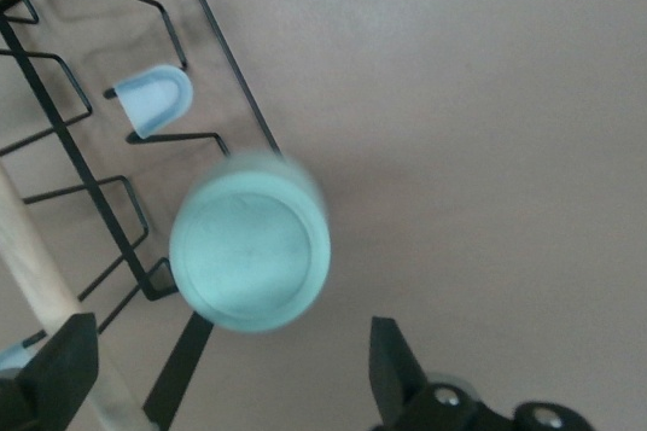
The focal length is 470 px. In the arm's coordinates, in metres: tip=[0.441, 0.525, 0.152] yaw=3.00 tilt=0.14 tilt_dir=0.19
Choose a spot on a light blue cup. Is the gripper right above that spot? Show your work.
Light blue cup: pixel (250, 234)
Where the gripper would land: (254, 281)
Error right in the image ≈ -0.002 m
Error up in the image ≈ 0.021 m
Image right, in the arm's axes = (cos(yaw), sin(yaw)) = (cos(3.00), sin(3.00)) = (-0.990, 0.141)
Image up, in the arm's axes = (-sin(yaw), cos(yaw)) = (-0.141, -0.990)
Move = error right × image right + error up × image up = -0.002 × (-0.990, 0.141) + 0.021 × (-0.141, -0.990) = (-0.001, -0.021) m
New position = tip + move = (0.441, 0.525) + (-0.001, -0.021) = (0.440, 0.504) m
Length of the move = √((-0.001)² + (-0.021)²) = 0.021 m
Lined up (within 0.02 m)? 0.021 ≥ 0.02, so no
